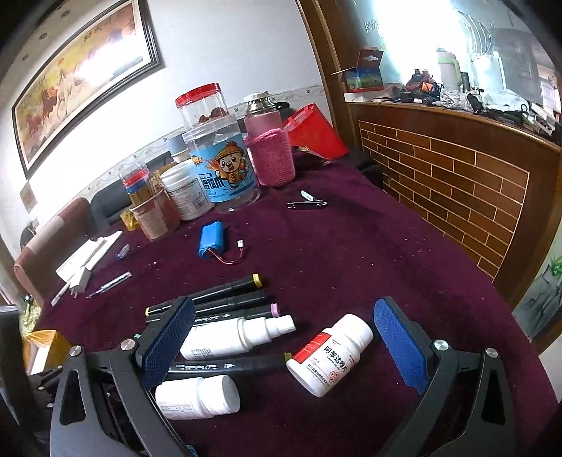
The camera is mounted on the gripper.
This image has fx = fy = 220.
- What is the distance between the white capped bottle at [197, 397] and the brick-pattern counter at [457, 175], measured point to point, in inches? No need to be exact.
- 34 inches.
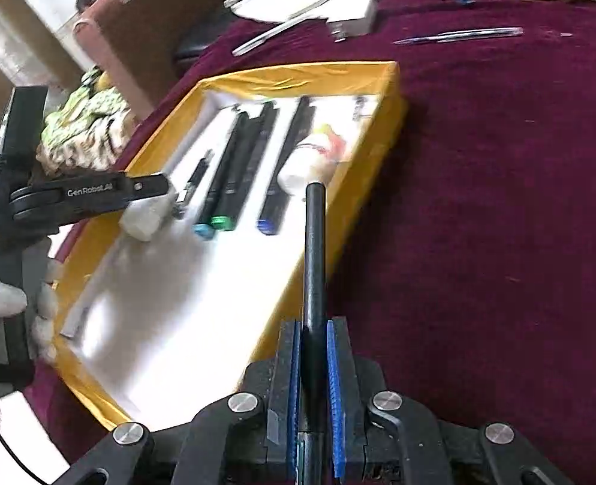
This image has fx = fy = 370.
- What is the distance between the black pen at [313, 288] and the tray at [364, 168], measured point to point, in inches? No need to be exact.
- 5 inches.
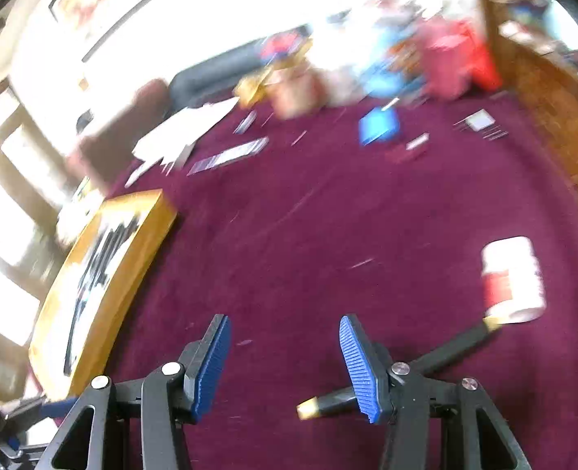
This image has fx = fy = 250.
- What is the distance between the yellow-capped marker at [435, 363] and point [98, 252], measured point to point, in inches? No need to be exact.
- 19 inches.
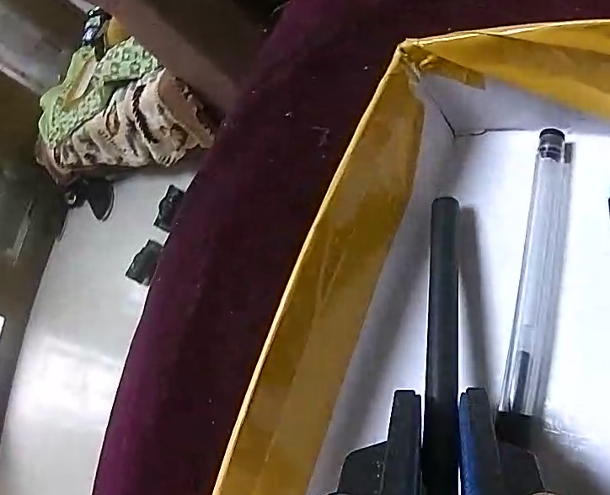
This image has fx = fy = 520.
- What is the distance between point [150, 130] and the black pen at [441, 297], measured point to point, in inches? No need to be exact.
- 61 inches.
